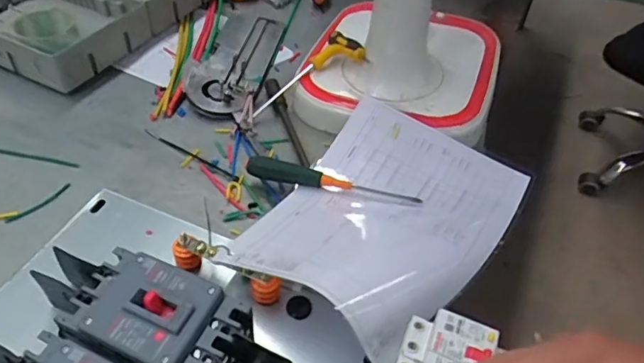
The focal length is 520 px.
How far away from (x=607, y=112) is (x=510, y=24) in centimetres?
94.4

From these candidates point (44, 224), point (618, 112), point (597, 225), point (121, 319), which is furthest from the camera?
point (618, 112)

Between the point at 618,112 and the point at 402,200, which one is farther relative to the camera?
the point at 618,112

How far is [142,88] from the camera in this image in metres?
0.70

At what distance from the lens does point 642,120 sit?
1.58 meters

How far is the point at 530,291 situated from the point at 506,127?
519mm

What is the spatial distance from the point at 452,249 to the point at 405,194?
85 mm

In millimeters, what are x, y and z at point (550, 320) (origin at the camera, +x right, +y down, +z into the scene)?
(503, 304, 1186)

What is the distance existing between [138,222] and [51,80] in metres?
0.28

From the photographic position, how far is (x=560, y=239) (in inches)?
51.26

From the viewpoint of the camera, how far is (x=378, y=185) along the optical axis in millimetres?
576

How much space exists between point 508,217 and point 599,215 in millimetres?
977

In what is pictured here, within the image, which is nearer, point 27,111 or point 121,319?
point 121,319

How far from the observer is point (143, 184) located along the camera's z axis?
580 mm

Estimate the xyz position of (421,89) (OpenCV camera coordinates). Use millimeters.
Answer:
(120, -112, 627)

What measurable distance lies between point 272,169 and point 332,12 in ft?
1.51

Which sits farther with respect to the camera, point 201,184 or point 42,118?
point 42,118

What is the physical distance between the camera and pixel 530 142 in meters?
1.51

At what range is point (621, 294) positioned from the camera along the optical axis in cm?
122.0

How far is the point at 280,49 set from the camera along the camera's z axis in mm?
782

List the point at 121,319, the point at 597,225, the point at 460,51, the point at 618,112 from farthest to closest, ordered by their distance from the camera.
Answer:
1. the point at 618,112
2. the point at 597,225
3. the point at 460,51
4. the point at 121,319

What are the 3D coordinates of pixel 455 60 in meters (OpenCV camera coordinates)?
(0.175, -0.160, 0.682)

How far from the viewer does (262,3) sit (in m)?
0.85
